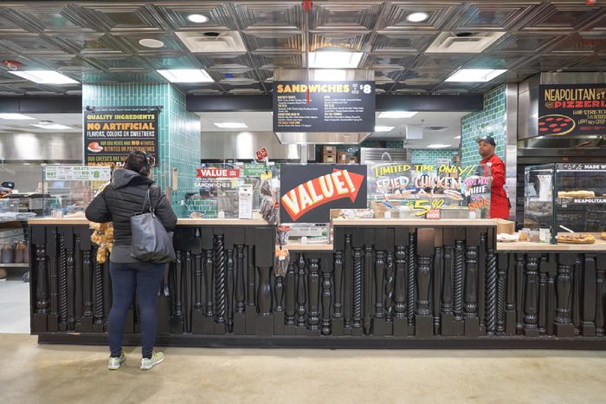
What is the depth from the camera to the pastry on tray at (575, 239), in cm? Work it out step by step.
Edges: (555, 238), (595, 238)
True size across the view ≈ 34.1 cm
Size in the image = 595 − 555 = 40 px
Focal length ≈ 390 px
Distance = focal length × true size / size in the image = 390 × 34.1 / 40 = 332.5 cm
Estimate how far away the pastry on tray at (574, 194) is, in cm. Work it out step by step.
Edges: (557, 194), (595, 194)
True size across the view ≈ 33.6 cm
Size in the image = 595 − 557 = 38 px
Distance = focal length × true size / size in the image = 390 × 33.6 / 38 = 344.8 cm
